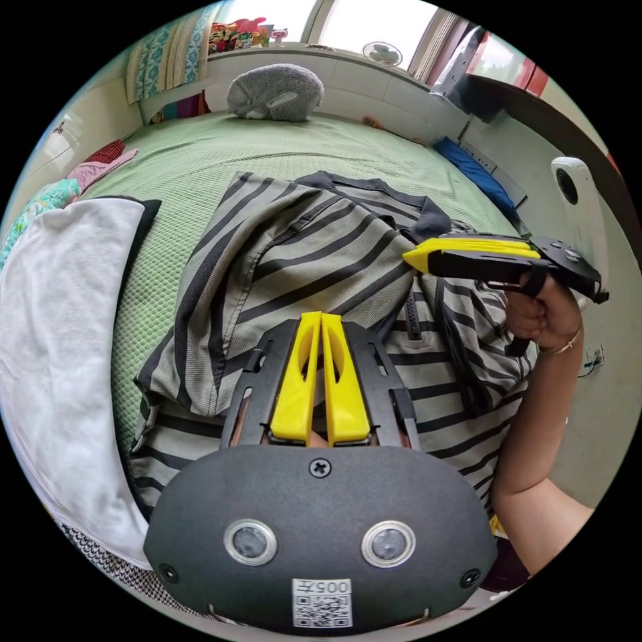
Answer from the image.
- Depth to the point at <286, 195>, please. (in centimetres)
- 21.4 cm.
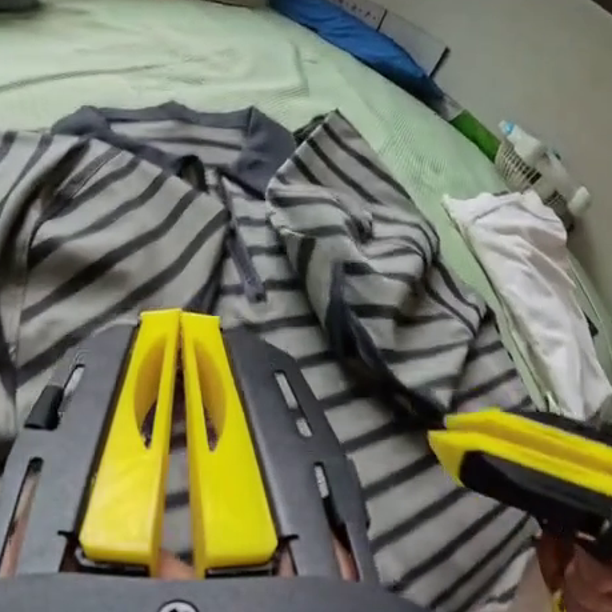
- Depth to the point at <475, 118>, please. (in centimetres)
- 119.5 cm.
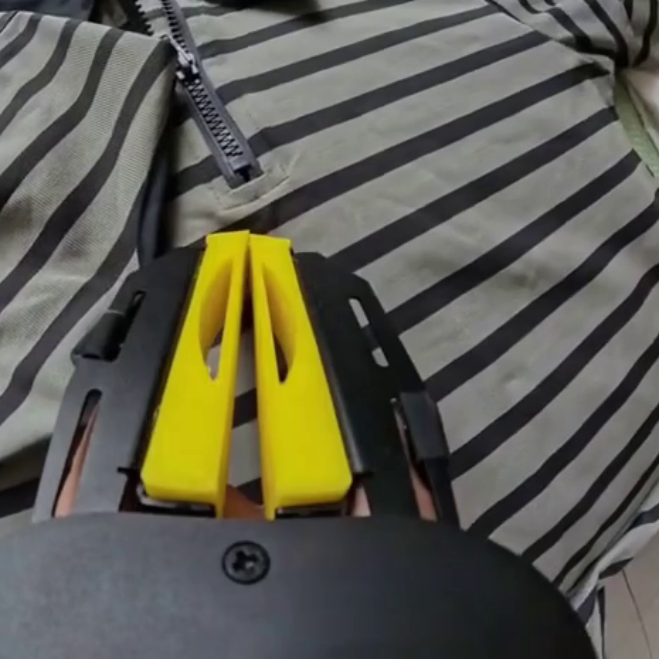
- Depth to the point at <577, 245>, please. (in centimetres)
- 22.3 cm.
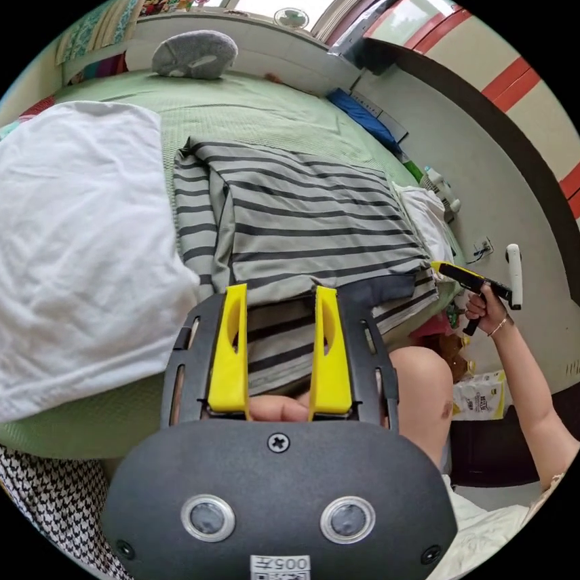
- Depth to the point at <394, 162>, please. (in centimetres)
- 88.8 cm.
